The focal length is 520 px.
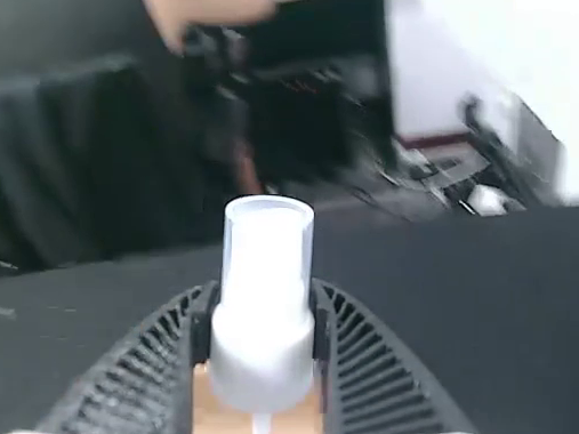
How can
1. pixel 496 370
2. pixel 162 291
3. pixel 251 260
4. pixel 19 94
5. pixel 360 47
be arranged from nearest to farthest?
pixel 251 260, pixel 496 370, pixel 162 291, pixel 19 94, pixel 360 47

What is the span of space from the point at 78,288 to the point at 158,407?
19.33 inches

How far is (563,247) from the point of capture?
16.66 inches

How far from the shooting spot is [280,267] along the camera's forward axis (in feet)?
0.375

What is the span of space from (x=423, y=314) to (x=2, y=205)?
0.577m

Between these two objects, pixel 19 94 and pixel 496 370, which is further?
pixel 19 94

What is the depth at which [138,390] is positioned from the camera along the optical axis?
9.1 cm

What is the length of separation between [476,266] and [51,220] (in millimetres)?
583

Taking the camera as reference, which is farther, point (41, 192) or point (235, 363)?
point (41, 192)

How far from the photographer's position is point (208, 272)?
503mm

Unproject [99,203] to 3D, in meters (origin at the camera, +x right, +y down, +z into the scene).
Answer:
(-0.278, -0.019, 0.759)

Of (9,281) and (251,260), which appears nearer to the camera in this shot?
(251,260)

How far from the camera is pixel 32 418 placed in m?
0.431

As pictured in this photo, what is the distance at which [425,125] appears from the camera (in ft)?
5.838

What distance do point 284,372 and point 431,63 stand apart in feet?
5.458

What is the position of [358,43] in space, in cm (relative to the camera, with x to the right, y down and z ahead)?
(20.1, -50.9, 151.6)

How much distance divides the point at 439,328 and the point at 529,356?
0.064m

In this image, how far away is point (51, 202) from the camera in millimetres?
726

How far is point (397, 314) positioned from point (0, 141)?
0.538 m

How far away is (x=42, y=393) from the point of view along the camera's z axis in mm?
447

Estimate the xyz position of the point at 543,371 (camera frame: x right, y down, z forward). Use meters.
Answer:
(0.171, 0.104, 0.353)

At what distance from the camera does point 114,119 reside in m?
0.708

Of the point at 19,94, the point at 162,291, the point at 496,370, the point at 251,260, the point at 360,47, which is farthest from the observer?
the point at 360,47
